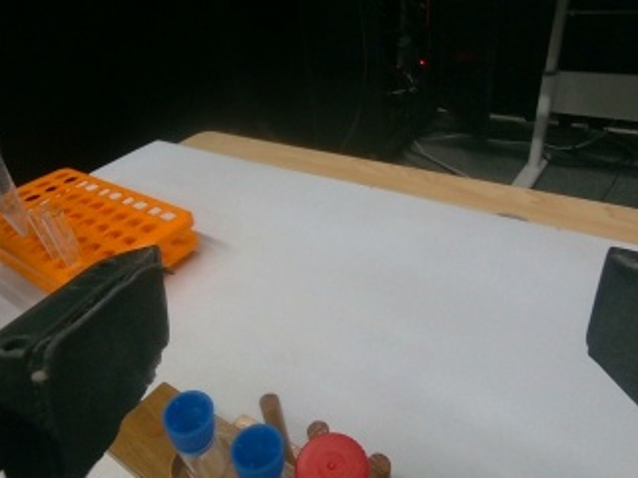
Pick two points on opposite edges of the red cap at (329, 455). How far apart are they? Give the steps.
Actual size ≈ 1.8 cm
Edges: (300, 455), (365, 455)
Apparent size = 365 - 300 = 65 px
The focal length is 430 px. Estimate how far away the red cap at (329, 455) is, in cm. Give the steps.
Depth = focal length · actual size / apparent size = 430 · 1.8 / 65 = 11.9 cm
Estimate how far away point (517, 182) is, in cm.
164.6
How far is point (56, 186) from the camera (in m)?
0.486
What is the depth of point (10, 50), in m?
1.008
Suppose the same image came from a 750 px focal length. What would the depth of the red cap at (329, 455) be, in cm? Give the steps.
Depth = focal length · actual size / apparent size = 750 · 1.8 / 65 = 20.8 cm
